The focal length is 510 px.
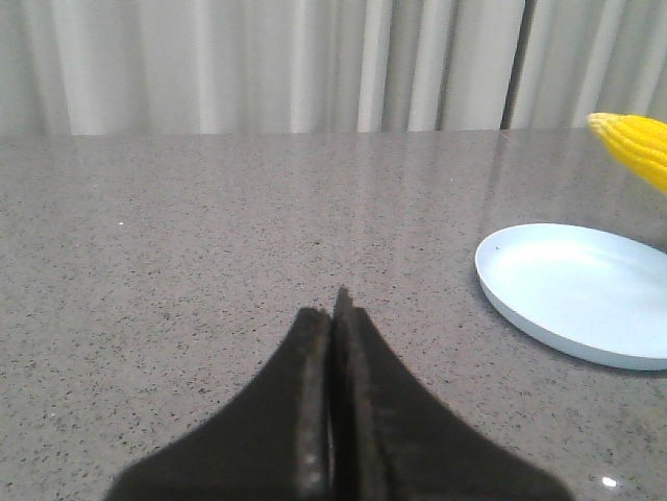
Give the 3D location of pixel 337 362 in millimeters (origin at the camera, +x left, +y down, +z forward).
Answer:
(-1, 28, 107)

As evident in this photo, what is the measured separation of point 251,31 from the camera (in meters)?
0.726

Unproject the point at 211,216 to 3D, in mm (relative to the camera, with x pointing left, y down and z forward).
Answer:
(126, -11, 521)

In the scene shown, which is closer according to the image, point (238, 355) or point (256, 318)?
point (238, 355)

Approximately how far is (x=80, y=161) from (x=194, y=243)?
0.273 metres

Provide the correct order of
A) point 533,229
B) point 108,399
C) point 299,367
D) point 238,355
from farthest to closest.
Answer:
point 533,229, point 238,355, point 108,399, point 299,367

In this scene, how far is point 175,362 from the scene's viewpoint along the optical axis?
13.06 inches

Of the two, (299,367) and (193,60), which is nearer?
(299,367)

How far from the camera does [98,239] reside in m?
0.469

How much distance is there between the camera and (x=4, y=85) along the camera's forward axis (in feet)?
2.278

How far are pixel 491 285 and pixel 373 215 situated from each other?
0.161m

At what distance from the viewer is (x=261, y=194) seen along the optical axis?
573 mm

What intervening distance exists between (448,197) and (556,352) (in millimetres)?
260

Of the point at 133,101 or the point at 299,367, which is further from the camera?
the point at 133,101

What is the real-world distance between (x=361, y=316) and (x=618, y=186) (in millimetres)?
633

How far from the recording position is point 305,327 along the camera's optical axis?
107 mm

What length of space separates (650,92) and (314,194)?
0.666 meters

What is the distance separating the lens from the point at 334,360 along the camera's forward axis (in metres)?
0.111

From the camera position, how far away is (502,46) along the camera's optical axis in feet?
2.577

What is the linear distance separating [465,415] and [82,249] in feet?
1.133

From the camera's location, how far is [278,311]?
0.383 m

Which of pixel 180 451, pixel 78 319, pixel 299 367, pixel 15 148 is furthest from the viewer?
pixel 15 148

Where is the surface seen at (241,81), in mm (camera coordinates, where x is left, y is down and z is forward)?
(136, -212, 750)
